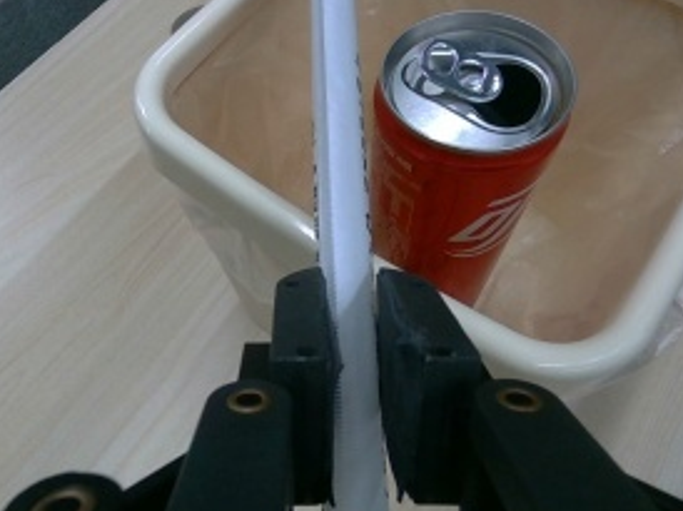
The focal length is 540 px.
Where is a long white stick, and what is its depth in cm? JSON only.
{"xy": [337, 168], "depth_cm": 12.4}
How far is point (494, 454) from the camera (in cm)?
6.3
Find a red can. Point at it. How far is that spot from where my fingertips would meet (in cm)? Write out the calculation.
Where the fingertips would meet: pixel (355, 315), depth ≈ 11.4 cm
Red can: pixel (464, 168), depth ≈ 14.8 cm
Ahead = object depth - fingertip depth = 14.8 - 11.4 = 3.4 cm
Right of the fingertips ≈ 3.3 cm
Down from the fingertips ≈ -3.8 cm
Distance = √(ahead² + right² + down²) = √(3.4² + 3.3² + (-3.8)²) = 6.1 cm
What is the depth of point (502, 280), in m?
0.28
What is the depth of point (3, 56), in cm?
129.6
